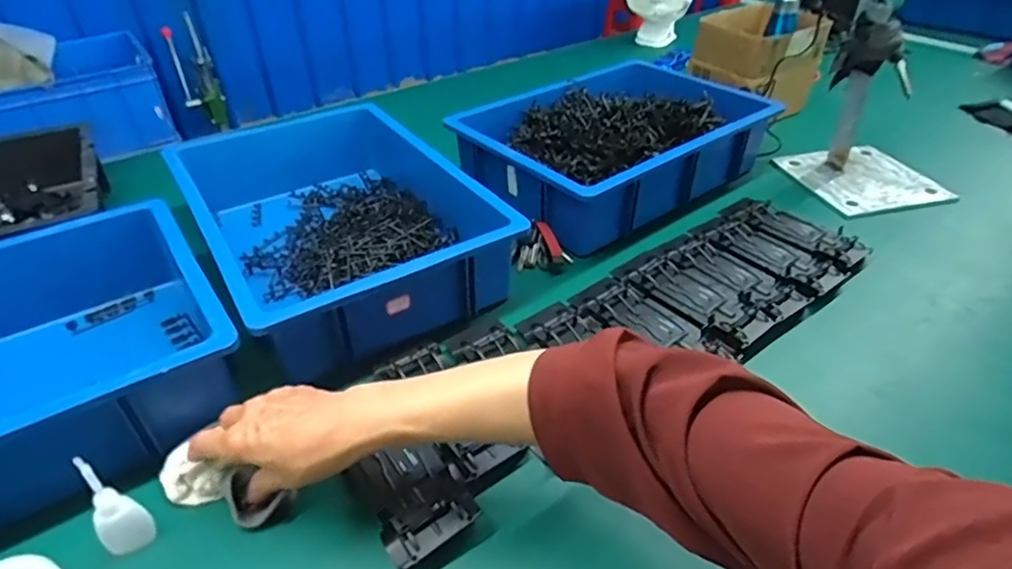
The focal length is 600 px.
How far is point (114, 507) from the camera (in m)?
0.444
